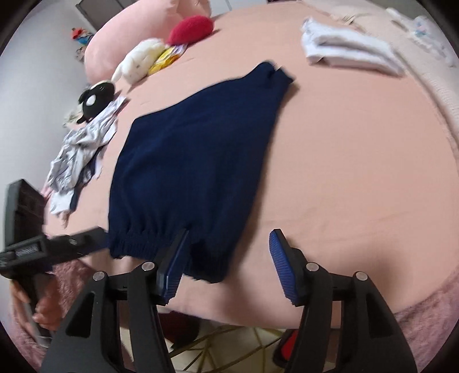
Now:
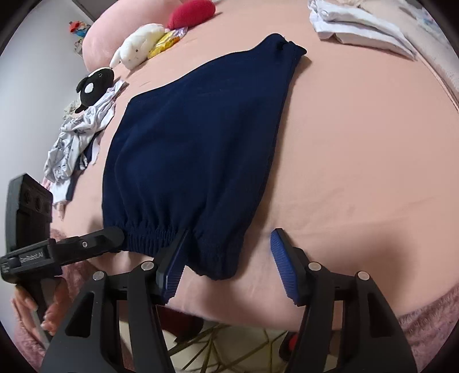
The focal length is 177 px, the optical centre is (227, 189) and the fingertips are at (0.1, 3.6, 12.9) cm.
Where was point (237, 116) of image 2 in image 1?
[231, 143]
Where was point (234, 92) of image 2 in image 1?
[228, 119]
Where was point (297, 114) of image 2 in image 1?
[284, 138]
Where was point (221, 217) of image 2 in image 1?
[216, 228]
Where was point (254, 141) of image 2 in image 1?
[245, 164]
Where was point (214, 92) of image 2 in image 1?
[210, 118]
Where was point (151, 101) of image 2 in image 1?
[154, 122]
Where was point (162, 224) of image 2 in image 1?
[161, 233]
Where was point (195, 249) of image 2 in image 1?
[193, 251]
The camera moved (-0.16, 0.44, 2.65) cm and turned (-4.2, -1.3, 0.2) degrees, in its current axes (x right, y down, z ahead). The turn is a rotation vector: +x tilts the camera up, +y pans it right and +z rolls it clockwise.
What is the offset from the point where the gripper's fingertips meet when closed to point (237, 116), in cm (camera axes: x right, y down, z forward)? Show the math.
Match in image 1: (231, 143)
Lens distortion: too large to triangulate
Depth ≈ 14.2 cm
Right of the camera ≈ 0.8 cm
Down from the camera ≈ -6.2 cm
From the fingertips = (right, down, depth) - fingertips = (0.8, -6.2, 14.2) - (0.1, 3.6, 12.9) = (0.7, -9.8, 1.3) cm
Would closing now pinch that exact spot? no
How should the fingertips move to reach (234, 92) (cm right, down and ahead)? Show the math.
Match in image 1: (228, 119)
Lens distortion: too large to triangulate
Depth ≈ 15.8 cm
Right of the camera ≈ 0.7 cm
Down from the camera ≈ -9.6 cm
From the fingertips = (right, down, depth) - fingertips = (0.7, -9.6, 15.8) - (0.1, 3.6, 12.9) = (0.6, -13.2, 2.9) cm
Would closing now pinch that exact spot? no
